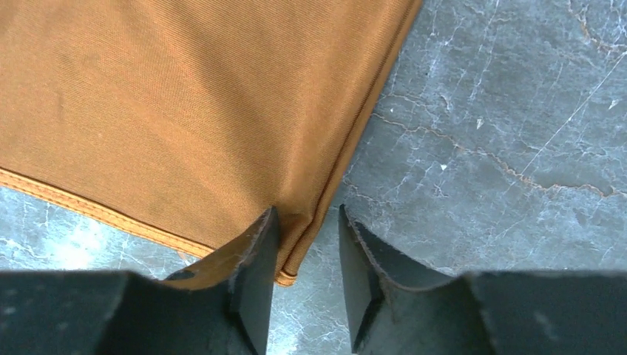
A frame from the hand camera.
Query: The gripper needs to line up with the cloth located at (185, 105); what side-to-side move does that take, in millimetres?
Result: 53 millimetres left
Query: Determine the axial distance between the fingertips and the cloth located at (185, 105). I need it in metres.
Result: 0.030 metres
